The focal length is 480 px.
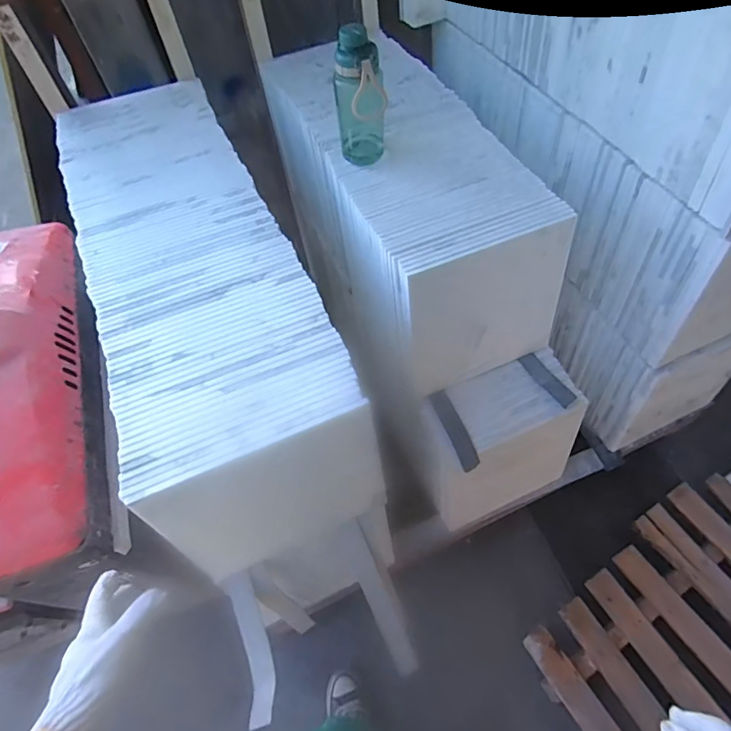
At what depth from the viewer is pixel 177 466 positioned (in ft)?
1.868

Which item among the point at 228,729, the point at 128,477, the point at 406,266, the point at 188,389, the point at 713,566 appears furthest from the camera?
the point at 713,566

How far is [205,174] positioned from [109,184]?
6.81 inches

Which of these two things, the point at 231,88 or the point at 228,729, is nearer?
the point at 228,729

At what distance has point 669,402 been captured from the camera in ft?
3.474

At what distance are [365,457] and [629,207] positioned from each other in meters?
0.633

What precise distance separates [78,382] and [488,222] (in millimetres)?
724

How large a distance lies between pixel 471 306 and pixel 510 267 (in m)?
0.087

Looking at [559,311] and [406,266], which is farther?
[559,311]

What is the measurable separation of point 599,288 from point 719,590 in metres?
0.733

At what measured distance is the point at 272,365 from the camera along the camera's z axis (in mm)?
635

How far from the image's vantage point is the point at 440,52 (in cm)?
113.7

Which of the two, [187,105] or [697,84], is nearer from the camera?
[697,84]

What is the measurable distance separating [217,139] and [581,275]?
2.575 feet

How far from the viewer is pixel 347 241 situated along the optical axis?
3.140ft

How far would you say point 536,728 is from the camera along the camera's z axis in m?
1.036

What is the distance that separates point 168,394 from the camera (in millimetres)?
619

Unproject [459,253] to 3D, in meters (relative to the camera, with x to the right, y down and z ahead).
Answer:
(0.144, -0.170, 0.723)

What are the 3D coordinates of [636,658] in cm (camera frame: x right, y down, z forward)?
(58.1, 62.8, 101.9)

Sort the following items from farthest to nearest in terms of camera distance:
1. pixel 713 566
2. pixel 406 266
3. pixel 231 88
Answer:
pixel 231 88
pixel 713 566
pixel 406 266

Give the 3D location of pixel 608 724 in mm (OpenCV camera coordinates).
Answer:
(489, 722, 956)

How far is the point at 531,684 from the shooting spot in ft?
3.482

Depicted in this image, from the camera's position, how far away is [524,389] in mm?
927
